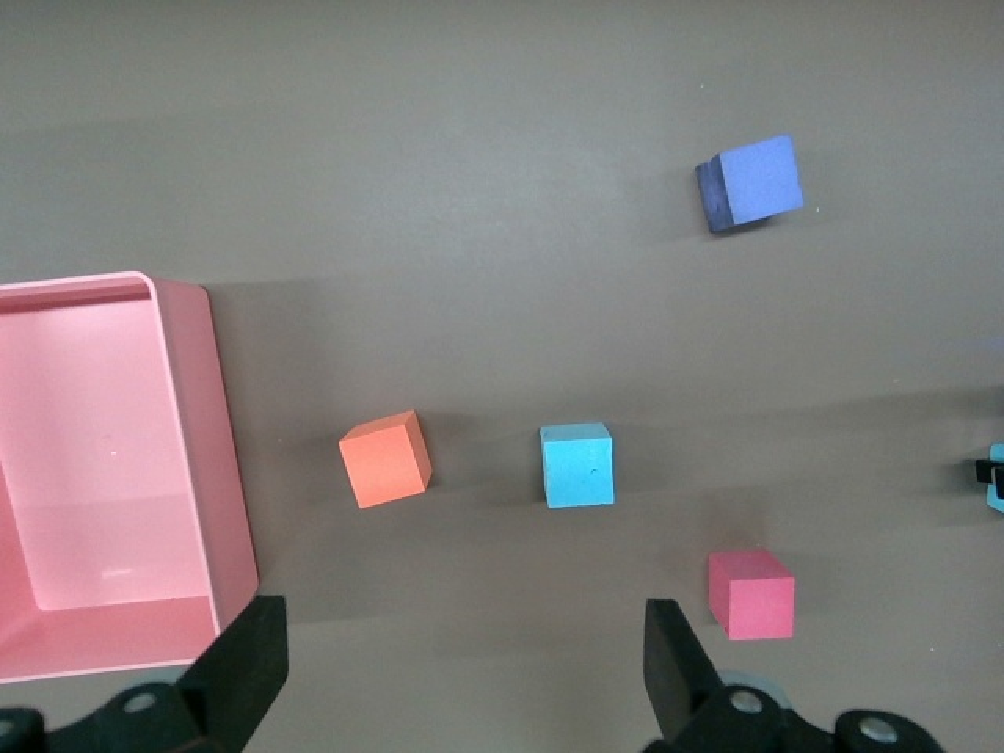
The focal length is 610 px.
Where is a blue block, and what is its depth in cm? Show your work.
Position in the image: (750, 184)
Edge pixels: (702, 197), (798, 169)
Size in the image = √((798 − 702)² + (197 − 169)²) = 100 px
True size ≈ 7.8 cm
Depth = focal length × true size / size in the image = 610 × 7.8 / 100 = 47.6 cm
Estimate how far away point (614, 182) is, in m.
0.540
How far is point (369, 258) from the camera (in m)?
0.550
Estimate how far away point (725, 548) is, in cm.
59.7
